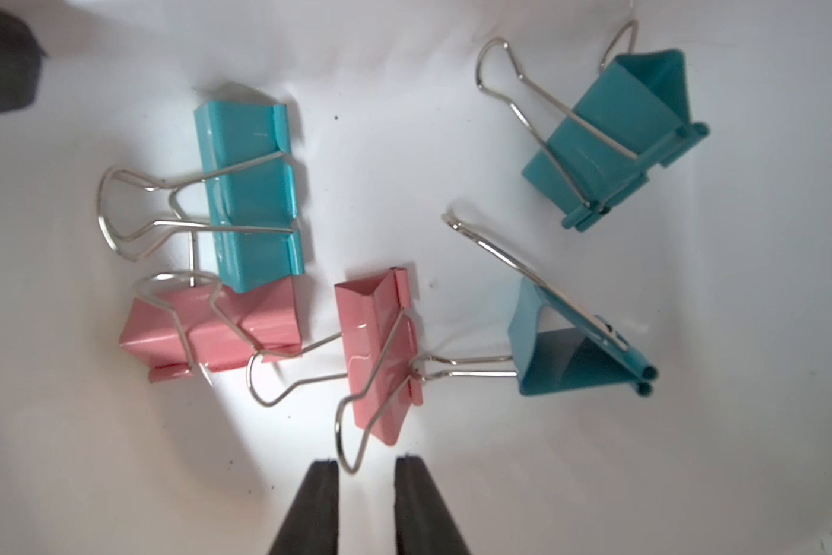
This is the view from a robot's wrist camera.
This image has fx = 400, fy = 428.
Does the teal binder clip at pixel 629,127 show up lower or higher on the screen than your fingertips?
The teal binder clip at pixel 629,127 is higher in the picture.
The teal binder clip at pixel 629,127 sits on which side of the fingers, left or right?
Right, judging by the image.
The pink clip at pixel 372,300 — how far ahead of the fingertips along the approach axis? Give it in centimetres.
5.0 centimetres or so.
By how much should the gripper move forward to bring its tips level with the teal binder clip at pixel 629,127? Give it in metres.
Roughly 0.049 metres ahead of the tips.
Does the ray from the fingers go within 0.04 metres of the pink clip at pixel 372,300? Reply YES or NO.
YES
